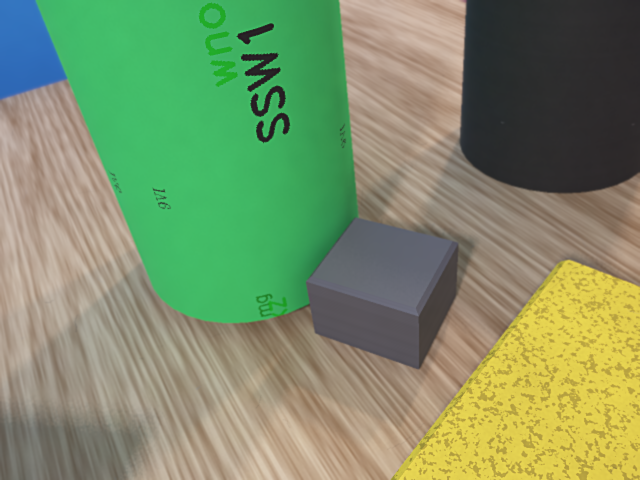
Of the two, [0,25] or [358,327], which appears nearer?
[358,327]

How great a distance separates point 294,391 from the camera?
0.562 feet

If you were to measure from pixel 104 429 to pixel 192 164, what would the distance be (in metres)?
0.080

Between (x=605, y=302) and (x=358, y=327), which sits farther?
(x=358, y=327)

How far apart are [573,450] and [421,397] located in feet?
0.159

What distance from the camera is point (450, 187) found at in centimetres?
23.7

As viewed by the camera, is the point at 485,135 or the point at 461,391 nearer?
the point at 461,391

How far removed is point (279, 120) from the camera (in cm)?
14.7

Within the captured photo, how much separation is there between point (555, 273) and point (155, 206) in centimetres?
11.0

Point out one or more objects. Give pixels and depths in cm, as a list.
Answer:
- block (384, 290): 16.3 cm

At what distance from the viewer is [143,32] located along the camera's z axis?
0.417ft

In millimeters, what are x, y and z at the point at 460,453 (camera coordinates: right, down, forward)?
(29, 45, 125)

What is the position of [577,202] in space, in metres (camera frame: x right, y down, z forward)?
(0.095, -0.014, 0.221)

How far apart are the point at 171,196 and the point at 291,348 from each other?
6.0 centimetres

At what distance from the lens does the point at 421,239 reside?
0.581 ft

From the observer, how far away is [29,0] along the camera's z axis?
0.374m

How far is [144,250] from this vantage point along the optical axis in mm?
182

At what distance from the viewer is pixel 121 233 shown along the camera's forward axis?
0.782 feet
